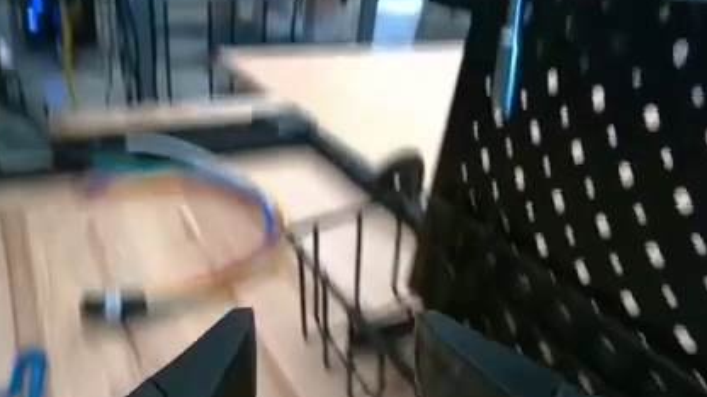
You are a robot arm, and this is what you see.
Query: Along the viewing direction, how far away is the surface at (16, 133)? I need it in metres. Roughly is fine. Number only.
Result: 0.52
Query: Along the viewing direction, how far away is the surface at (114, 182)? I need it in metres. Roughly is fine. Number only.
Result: 0.52
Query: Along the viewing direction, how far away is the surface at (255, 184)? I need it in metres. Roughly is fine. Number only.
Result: 0.56
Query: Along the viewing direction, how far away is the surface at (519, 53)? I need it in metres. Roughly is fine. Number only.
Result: 0.28
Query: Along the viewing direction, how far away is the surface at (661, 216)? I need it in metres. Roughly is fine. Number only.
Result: 0.24
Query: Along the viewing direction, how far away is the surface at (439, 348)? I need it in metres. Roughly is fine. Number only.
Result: 0.09
